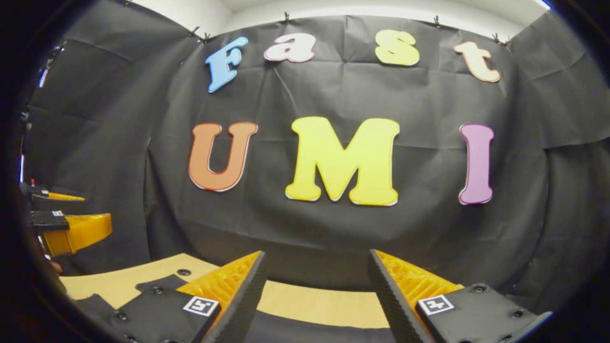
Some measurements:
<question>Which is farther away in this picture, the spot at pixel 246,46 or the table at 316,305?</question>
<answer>the spot at pixel 246,46</answer>
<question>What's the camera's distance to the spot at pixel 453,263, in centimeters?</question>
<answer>54.7 cm</answer>
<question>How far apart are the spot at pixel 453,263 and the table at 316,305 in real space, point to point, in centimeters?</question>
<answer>53.4 cm</answer>
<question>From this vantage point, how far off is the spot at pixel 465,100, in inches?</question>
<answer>25.2 in</answer>
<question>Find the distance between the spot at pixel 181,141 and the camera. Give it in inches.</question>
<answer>33.8 in</answer>
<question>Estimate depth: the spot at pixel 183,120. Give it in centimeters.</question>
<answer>87.4 cm</answer>
